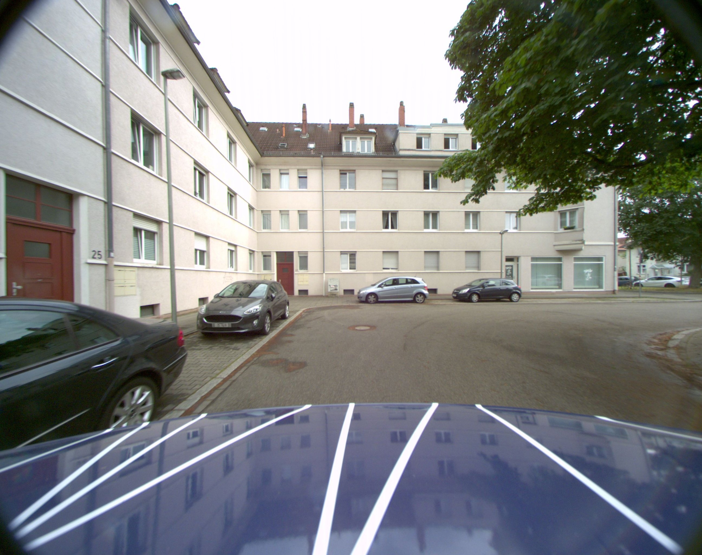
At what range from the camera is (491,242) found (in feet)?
60.5

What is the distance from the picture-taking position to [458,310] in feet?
38.8

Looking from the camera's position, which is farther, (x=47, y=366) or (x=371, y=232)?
(x=371, y=232)

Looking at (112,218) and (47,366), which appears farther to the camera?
(112,218)

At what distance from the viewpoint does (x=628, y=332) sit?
7.26 meters

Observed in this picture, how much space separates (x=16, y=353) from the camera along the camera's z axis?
2.02 meters

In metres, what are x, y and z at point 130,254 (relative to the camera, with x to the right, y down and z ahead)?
(-6.44, -0.73, 7.14)

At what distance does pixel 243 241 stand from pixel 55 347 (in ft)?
46.9

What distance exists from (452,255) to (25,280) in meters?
19.5

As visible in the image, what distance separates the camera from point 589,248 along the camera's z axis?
18.8m

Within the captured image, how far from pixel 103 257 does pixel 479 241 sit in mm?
20197

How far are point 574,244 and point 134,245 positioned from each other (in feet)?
82.7

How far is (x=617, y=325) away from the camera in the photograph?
8.32 metres

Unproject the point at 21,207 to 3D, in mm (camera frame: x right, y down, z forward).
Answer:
(-6504, -1427, 4850)

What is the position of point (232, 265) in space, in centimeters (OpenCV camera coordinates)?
(-695, -85, 1431)

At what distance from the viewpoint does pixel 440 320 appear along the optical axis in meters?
8.96

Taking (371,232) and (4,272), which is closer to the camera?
(4,272)

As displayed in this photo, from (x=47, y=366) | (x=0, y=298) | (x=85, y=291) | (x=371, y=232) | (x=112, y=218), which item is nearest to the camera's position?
(x=47, y=366)

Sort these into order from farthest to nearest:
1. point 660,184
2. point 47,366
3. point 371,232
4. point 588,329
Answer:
point 371,232, point 660,184, point 588,329, point 47,366

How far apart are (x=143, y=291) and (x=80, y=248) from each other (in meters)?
2.18

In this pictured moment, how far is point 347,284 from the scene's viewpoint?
18159 mm

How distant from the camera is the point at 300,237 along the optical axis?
58.9 ft

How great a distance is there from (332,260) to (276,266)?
4150 millimetres
